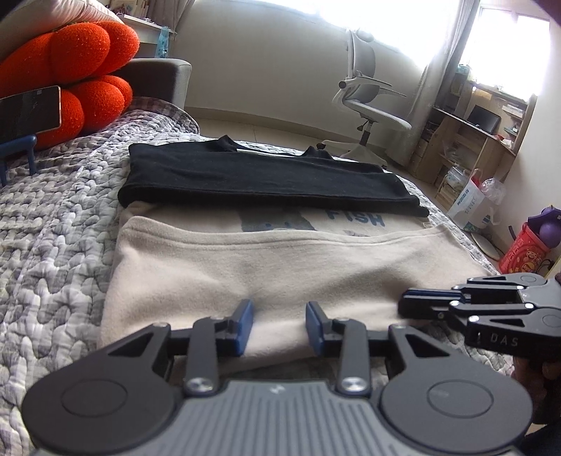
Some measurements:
camera-nearest of pixel (x=243, y=175) and pixel (x=77, y=345)	pixel (x=77, y=345)
true distance pixel (x=77, y=345) to pixel (x=224, y=223)	0.159 metres
lens-to-pixel (x=224, y=223) distance	0.232 metres
pixel (x=454, y=230) z distance from camera	0.385 metres
sensor-to-pixel (x=304, y=193) distance	0.278 metres
est. distance pixel (x=454, y=230) to pixel (x=304, y=193)	0.304 metres
sensor-to-pixel (x=182, y=36) distance	1.483 metres
pixel (x=384, y=312) depth estimate	0.183 metres
